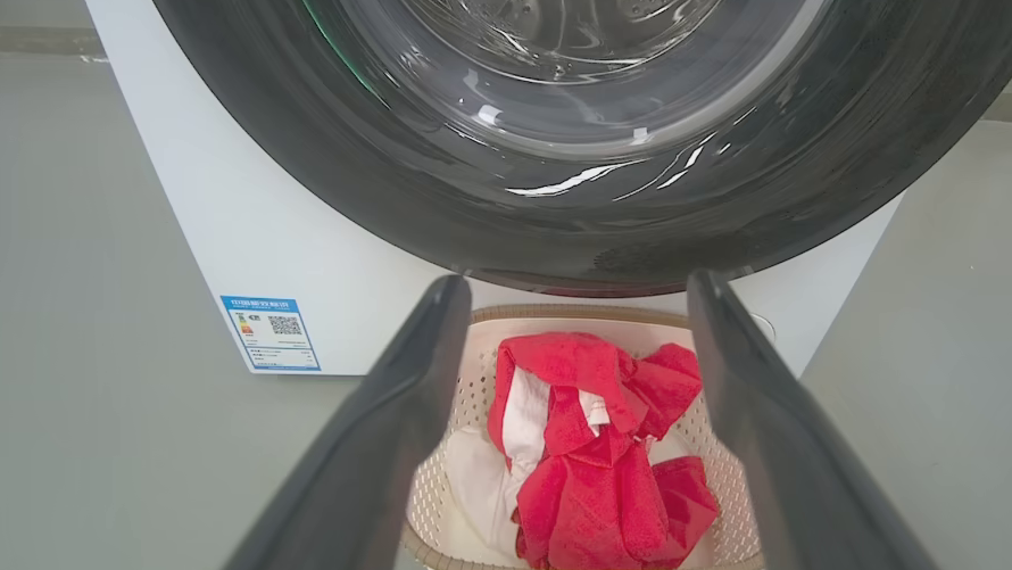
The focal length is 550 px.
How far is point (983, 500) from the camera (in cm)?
56.0
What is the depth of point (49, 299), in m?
0.565
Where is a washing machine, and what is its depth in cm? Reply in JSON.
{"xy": [570, 50], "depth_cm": 40.6}
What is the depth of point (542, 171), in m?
0.420
